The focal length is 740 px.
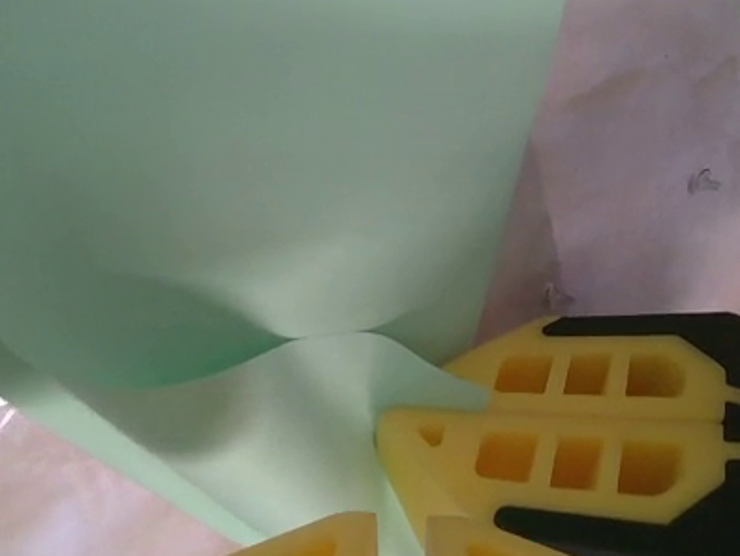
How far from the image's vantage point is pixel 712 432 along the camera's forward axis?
0.366ft

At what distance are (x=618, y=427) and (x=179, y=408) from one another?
0.234ft

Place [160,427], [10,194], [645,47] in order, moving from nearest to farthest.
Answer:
[10,194] < [160,427] < [645,47]

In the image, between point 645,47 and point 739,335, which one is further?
point 645,47

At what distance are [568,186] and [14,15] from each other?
10.8 centimetres

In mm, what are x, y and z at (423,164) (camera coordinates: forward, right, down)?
(131, 10, -20)

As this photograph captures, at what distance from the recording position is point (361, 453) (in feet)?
0.470

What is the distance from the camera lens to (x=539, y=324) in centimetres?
14.6

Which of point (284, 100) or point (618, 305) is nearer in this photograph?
point (284, 100)

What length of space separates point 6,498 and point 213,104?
66 mm

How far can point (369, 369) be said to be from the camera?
0.457 ft

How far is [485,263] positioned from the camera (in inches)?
5.89

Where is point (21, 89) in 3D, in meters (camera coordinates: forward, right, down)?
(0.092, -0.043, -0.023)

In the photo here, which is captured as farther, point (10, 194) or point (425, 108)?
point (425, 108)

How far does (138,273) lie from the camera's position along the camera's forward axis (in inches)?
4.34

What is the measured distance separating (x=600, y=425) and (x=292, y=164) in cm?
6.5

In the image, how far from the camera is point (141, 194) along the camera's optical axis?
0.347ft

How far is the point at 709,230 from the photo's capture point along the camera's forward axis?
0.194m

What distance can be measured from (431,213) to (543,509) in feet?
0.183

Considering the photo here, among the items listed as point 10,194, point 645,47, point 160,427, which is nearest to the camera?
point 10,194

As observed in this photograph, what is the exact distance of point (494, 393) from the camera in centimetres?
13.5

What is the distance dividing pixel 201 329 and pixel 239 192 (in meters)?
0.023

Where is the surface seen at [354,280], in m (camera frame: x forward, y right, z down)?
(0.133, -0.003, 0.001)
